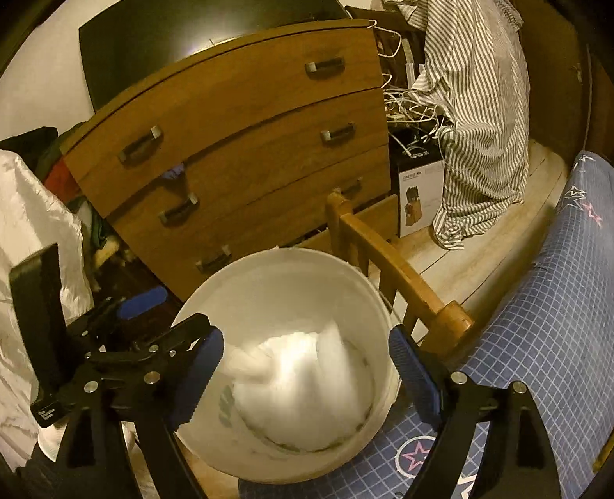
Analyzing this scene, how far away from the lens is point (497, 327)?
0.585 feet

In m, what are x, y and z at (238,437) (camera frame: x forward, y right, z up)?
(0.208, -0.081, -0.217)

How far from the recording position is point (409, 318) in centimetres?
22.5

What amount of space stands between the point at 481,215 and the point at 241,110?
95.2 centimetres

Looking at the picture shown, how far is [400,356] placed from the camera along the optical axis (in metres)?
0.095

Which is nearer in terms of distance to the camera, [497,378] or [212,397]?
[497,378]

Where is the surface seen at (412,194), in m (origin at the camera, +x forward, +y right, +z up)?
(0.742, 0.356, 0.191)

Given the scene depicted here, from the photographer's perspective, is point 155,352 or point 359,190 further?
point 359,190

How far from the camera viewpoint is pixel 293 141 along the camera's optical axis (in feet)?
1.628

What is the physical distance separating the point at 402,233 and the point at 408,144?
0.334m

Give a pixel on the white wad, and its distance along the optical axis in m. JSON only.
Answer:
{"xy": [306, 383], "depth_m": 0.307}

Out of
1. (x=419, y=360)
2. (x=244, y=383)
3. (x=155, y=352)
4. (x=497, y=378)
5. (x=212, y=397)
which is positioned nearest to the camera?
(x=419, y=360)

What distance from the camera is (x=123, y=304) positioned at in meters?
0.169

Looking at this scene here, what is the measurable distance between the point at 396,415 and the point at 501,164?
109.9cm

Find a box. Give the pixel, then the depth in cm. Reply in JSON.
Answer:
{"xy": [419, 192], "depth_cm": 74.4}

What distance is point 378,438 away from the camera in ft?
0.466

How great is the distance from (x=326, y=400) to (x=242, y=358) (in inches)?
5.35

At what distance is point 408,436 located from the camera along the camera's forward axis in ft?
0.435

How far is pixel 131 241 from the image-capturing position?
1.447ft
